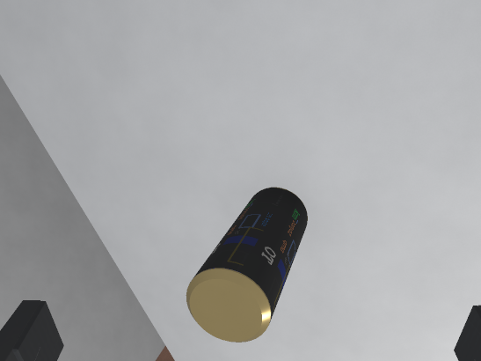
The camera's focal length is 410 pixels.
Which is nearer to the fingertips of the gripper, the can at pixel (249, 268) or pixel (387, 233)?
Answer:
can at pixel (249, 268)
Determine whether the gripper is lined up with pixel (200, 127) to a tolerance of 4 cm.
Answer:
Nope
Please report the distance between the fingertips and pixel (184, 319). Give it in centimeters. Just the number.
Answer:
35.0
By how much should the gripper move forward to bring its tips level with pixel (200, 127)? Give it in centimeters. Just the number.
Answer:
24.7
